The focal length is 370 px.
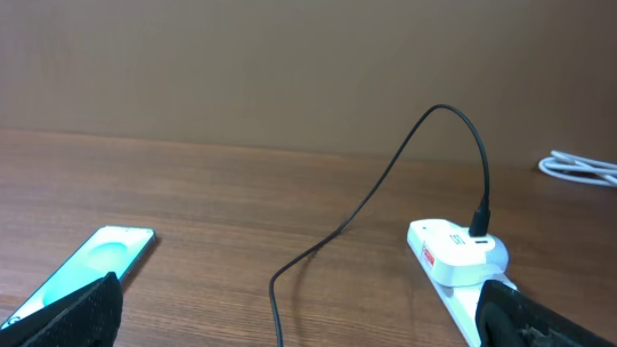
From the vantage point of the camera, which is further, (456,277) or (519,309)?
(456,277)

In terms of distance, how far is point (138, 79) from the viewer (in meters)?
0.612

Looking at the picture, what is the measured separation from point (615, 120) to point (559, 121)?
78 millimetres

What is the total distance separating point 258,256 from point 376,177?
24.5 cm

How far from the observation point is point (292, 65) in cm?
57.4

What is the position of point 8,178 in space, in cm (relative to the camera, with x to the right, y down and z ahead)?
(-43.0, 0.7, 51.6)

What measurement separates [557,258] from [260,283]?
0.319 m

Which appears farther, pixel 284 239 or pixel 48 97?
pixel 48 97

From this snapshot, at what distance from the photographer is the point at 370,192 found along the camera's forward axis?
1.706ft

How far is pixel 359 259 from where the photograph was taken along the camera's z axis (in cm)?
39.2

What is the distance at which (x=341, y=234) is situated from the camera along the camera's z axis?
0.430 meters

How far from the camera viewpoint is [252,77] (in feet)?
1.930

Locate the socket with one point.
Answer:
(457,265)

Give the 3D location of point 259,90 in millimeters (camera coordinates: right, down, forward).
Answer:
(-80, -135, 598)

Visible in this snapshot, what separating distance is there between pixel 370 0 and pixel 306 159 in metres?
0.257

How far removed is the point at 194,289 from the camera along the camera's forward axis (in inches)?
13.55

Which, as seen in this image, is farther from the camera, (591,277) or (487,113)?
(487,113)

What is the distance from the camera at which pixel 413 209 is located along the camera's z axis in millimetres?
484
